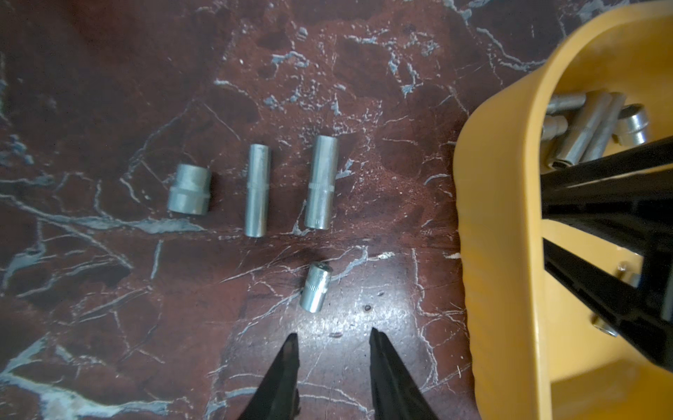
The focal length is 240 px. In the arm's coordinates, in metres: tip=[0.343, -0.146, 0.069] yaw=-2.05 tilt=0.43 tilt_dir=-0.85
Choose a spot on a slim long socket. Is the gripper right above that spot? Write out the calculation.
Slim long socket: pixel (260, 155)
Going straight down, the gripper lands at: (324, 298)
Error right in the image: about -0.035 m
Error up in the image: about 0.075 m
Image right, in the arm's axes = (cos(yaw), sin(yaw)) = (cos(-2.05), sin(-2.05)) = (-0.461, -0.887)
Image up, in the arm's axes = (-sin(yaw), cos(yaw)) = (0.887, -0.461)
Move = error right * image right + error up * image up = -0.035 * (-0.461, -0.887) + 0.075 * (0.887, -0.461) = (0.083, -0.004) m
New position = tip + move = (0.343, -0.146) + (0.083, -0.004) = (0.426, -0.150) m
Length of the move = sqrt(0.083^2 + (-0.004)^2) = 0.083 m
Lined up (within 0.02 m)? 0.083 >= 0.02, so no
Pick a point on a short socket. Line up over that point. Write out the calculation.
Short socket: pixel (190, 190)
Going straight down, the gripper lands at: (324, 298)
Error right in the image: about -0.068 m
Error up in the image: about 0.058 m
Image right, in the arm's axes = (cos(yaw), sin(yaw)) = (cos(-2.05), sin(-2.05)) = (-0.461, -0.887)
Image up, in the arm's axes = (-sin(yaw), cos(yaw)) = (0.887, -0.461)
Move = error right * image right + error up * image up = -0.068 * (-0.461, -0.887) + 0.058 * (0.887, -0.461) = (0.083, 0.034) m
New position = tip + move = (0.343, -0.146) + (0.083, 0.034) = (0.426, -0.112) m
Length of the move = sqrt(0.083^2 + 0.034^2) = 0.090 m
Lined up to begin with (within 0.02 m)? 0.090 >= 0.02, so no
